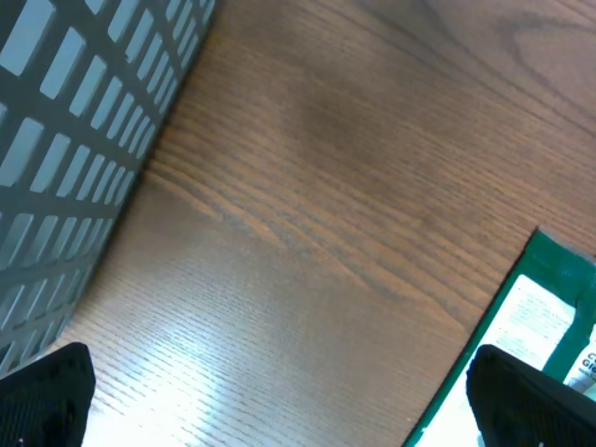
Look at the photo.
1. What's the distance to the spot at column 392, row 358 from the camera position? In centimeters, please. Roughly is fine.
33 centimeters.
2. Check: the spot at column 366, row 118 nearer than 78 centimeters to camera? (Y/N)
Y.
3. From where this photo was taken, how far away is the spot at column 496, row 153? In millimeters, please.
350 millimeters.
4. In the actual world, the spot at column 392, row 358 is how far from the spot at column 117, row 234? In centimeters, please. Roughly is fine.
25 centimeters.
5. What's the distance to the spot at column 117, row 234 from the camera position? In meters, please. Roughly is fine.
0.33 meters.
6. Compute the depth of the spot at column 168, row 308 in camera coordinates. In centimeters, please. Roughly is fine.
33 centimeters.
